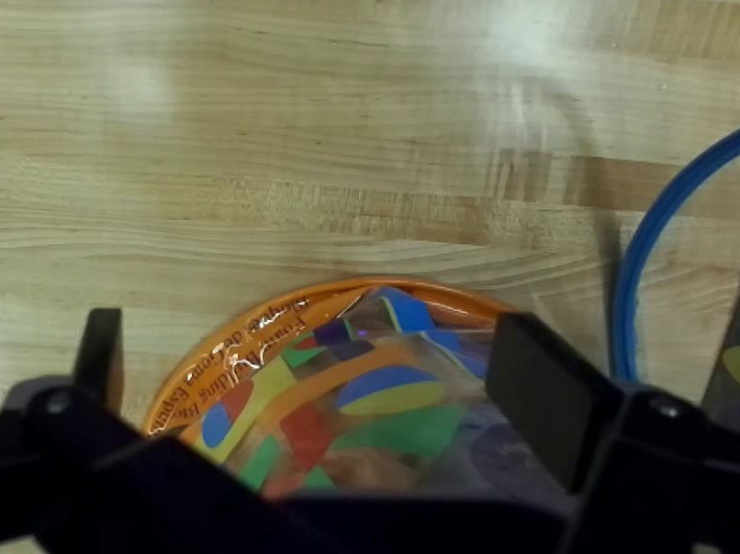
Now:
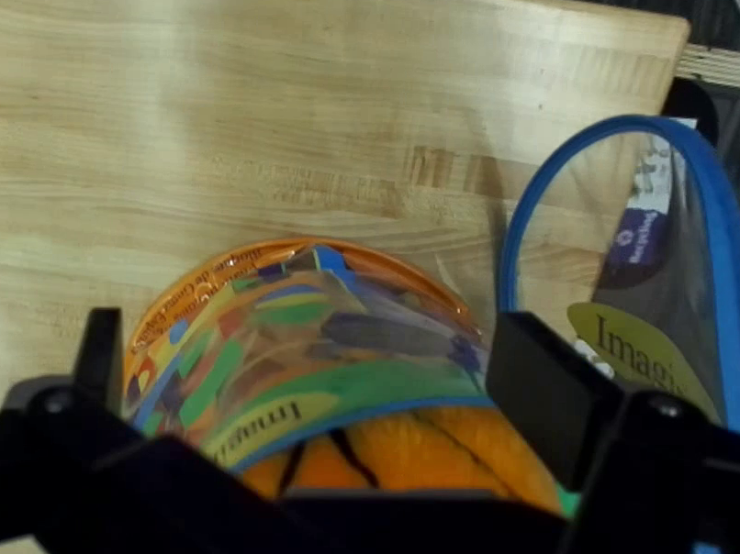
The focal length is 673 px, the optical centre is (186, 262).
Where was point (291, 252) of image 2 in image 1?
[350, 301]
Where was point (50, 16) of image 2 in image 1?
[10, 8]
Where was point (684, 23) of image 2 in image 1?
out of view
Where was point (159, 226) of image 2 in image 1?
[171, 274]
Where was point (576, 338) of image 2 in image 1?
[709, 378]
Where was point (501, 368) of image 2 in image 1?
on the gripper
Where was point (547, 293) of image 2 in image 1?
[672, 326]
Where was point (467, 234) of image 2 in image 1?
[571, 258]
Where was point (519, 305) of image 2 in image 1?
[638, 343]
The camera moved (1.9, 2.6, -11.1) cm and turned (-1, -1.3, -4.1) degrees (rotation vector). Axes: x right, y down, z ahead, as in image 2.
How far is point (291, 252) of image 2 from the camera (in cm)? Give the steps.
Same point in image 1: (350, 301)
Lens distortion: small
With the camera's turn undone = (350, 301) rotated by (1, 1.3, 4.1) degrees = (363, 302)
Parallax in x = 363 − 291 = 72 px
Pixels from centre = 363 − 186 = 177 px
Depth = (focal length × move right − pixels from centre × move ahead) / parallax = (673 × 1.9 − 177 × (-11.1)) / 72 = (1278.7 − (-1964.7)) / 72 = 3243.4 / 72 = 45.0 cm
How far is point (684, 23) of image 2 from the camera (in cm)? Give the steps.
Same point in image 1: out of view, so can't triangulate
Depth ≈ 42.1 cm
